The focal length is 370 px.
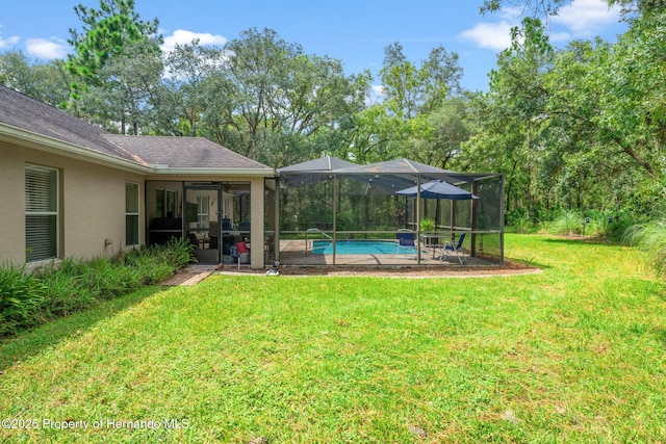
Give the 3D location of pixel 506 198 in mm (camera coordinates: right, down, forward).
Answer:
(14790, -2043, 31703)

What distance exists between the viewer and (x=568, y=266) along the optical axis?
9.88 m

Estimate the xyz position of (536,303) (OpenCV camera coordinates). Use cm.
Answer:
(339, 135, 619)

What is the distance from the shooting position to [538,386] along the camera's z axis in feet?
11.1

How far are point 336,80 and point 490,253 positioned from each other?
14.7 m

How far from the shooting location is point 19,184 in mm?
5809

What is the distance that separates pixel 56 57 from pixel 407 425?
1384 inches

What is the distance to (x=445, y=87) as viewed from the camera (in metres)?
29.9

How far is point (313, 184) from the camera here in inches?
453

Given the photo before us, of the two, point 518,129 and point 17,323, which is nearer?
point 17,323

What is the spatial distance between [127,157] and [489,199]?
938cm

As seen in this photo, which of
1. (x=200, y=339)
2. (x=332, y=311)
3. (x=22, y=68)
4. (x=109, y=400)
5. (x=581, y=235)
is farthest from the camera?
(x=22, y=68)

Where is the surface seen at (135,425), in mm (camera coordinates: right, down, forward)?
(-1467, 1518, 2764)

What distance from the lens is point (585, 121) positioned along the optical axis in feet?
51.5

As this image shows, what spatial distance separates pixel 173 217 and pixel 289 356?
780 cm

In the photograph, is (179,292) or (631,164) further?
(631,164)

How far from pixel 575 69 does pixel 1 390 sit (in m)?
19.4

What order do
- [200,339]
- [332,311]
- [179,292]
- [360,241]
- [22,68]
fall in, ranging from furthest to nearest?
[22,68], [360,241], [179,292], [332,311], [200,339]

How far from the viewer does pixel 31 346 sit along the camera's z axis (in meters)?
4.12

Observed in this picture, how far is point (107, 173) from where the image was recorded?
8250mm

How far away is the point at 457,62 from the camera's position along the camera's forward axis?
3133 centimetres

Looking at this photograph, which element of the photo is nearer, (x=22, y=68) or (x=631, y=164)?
(x=631, y=164)

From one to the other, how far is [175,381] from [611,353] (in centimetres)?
462
